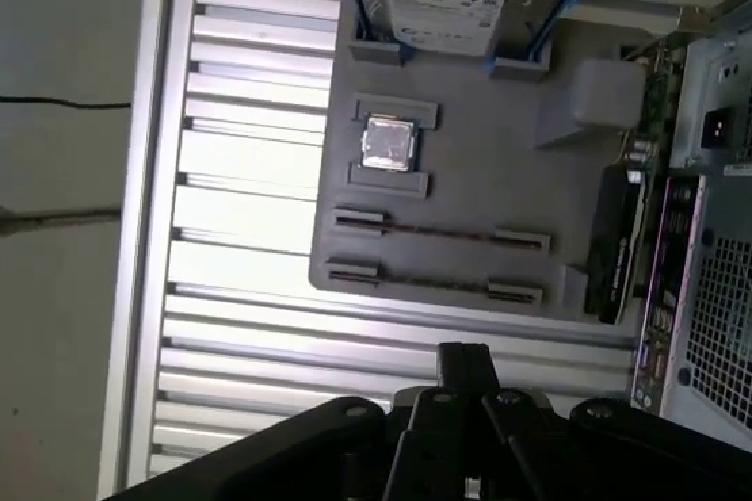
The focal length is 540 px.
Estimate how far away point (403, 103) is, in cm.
35.3
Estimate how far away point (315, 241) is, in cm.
36.7
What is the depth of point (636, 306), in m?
0.379
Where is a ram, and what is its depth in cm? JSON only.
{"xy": [438, 233], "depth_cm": 36.4}
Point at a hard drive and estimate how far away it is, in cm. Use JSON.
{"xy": [458, 2], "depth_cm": 26.4}
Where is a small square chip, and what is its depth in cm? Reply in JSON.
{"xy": [390, 144], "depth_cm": 35.3}
